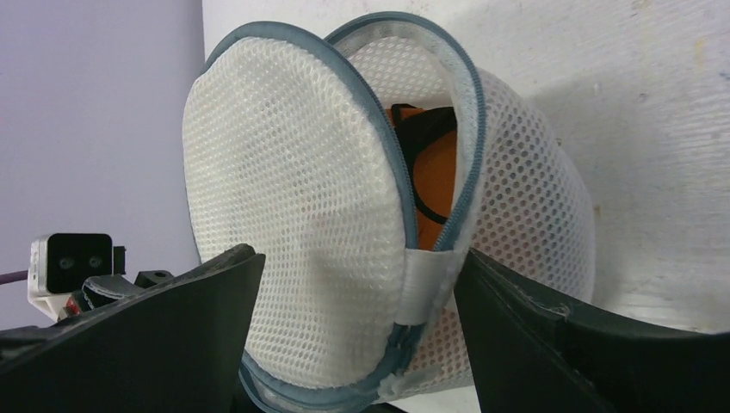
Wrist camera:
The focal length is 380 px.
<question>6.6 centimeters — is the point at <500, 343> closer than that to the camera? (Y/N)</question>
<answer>N</answer>
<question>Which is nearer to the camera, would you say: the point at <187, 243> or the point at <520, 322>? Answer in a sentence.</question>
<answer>For the point at <187, 243> versus the point at <520, 322>, closer to the camera is the point at <520, 322>.</answer>
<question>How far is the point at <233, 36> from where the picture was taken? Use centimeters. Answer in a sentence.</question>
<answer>In this image, the depth of the point at <233, 36> is roughly 15.6 centimeters.</answer>
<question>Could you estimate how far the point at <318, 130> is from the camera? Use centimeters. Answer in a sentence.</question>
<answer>The camera sees the point at <318, 130> at a depth of 13.4 centimeters.</answer>
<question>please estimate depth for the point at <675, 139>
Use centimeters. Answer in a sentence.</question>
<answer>The depth of the point at <675, 139> is 16.7 centimeters.</answer>
